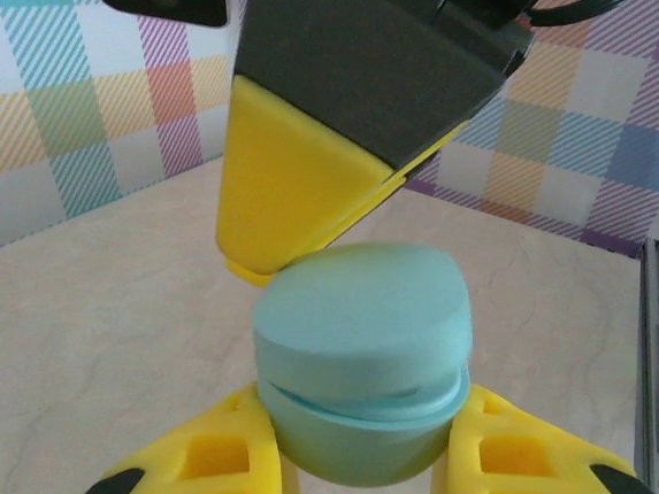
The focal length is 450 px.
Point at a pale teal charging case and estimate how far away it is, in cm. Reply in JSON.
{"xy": [362, 360], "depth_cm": 6.6}
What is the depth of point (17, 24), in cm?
51.4
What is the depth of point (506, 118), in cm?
72.7
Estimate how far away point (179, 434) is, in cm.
6.9
